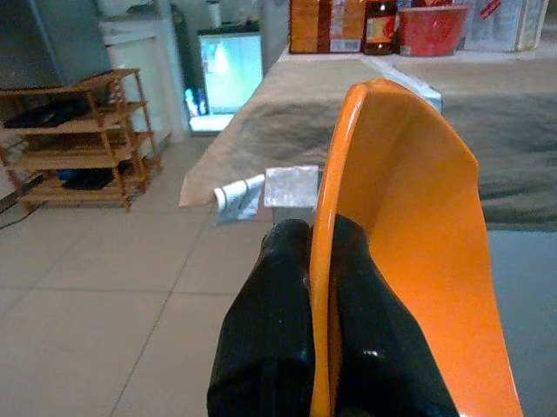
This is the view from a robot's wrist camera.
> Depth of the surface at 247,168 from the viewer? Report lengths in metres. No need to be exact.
I'd estimate 0.44 m.
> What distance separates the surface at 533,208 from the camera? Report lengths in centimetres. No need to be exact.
The depth is 47 cm.
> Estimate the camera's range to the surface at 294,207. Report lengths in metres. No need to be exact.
It's roughly 0.46 m from the lens.
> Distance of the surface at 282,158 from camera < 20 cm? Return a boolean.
false
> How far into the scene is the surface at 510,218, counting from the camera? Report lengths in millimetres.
I'd say 488 mm.
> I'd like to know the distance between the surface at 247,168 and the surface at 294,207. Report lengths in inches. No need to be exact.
About 3 in.
